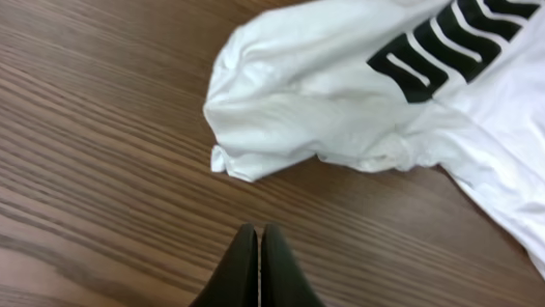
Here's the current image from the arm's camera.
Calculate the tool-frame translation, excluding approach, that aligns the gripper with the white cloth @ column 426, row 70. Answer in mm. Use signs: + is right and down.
149, 20
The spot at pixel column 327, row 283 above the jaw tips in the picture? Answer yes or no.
no
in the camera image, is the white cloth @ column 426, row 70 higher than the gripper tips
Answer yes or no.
yes
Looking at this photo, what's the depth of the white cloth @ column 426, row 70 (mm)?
304
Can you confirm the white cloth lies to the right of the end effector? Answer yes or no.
yes
